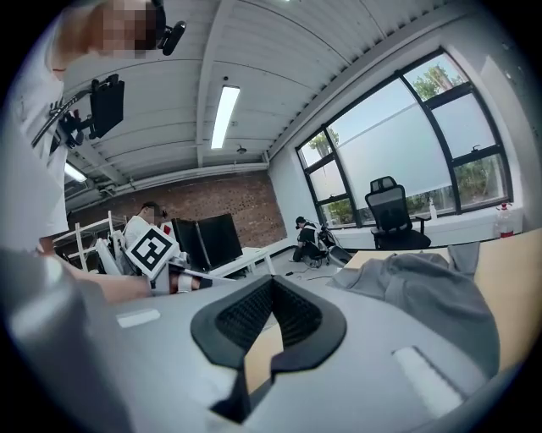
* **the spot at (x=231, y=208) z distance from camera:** 119.7in
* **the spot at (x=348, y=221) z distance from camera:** 93.2in
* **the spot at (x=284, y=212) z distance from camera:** 140.8in
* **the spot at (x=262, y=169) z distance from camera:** 141.5in
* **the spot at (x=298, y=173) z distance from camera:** 111.0in
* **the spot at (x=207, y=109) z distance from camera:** 55.7in
